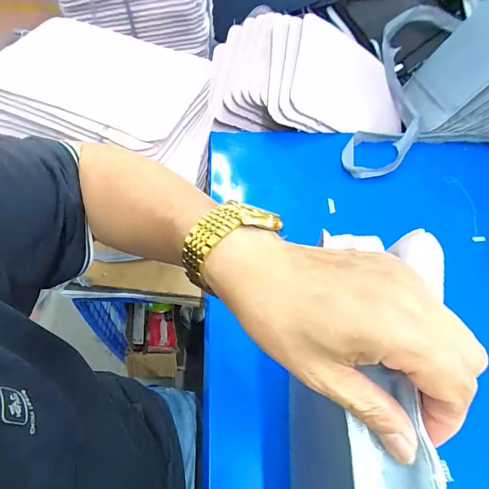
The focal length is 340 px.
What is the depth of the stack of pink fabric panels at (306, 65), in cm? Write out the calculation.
Edges: (211, 73), (386, 77)
Real size: about 36.3 cm
Size in the image = sqrt((386 - 211)^2 + (77 - 73)^2) = 175 px
Depth = focal length * real size / size in the image = 340 * 36.3 / 175 = 70.5 cm
